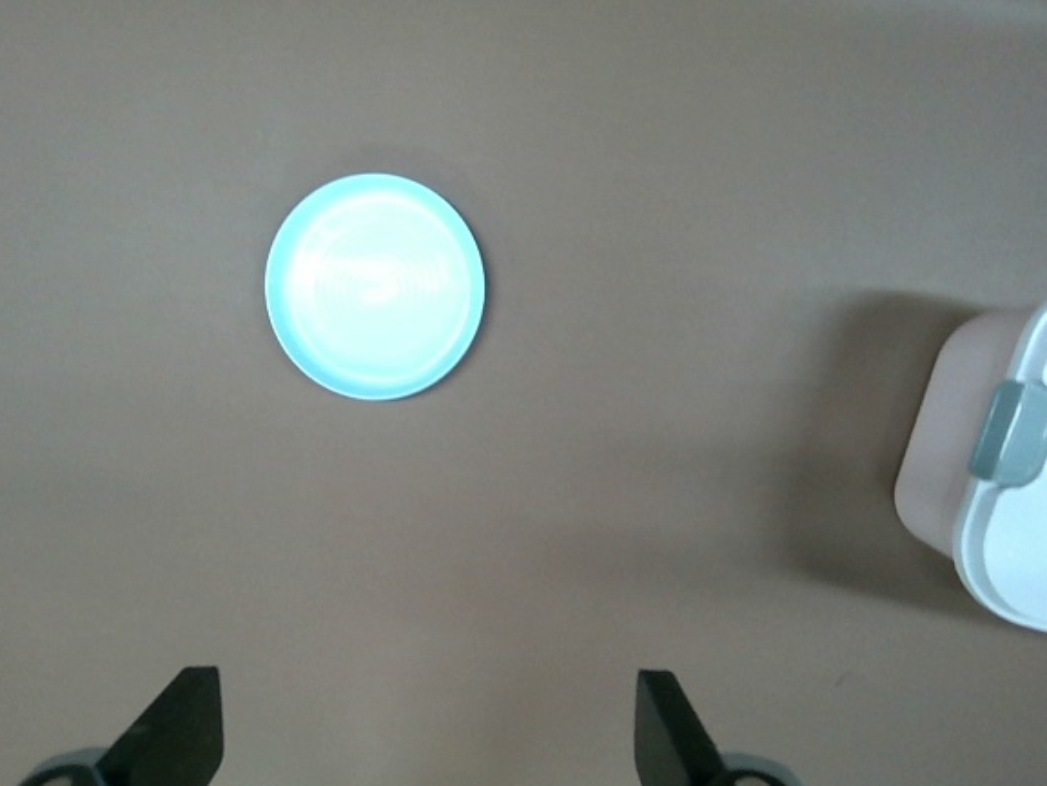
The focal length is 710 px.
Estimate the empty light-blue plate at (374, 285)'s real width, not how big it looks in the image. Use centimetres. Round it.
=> 19
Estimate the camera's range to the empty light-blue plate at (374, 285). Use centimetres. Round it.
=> 60
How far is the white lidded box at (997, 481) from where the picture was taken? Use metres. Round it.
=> 0.44
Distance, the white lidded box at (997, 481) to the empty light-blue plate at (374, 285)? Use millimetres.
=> 470
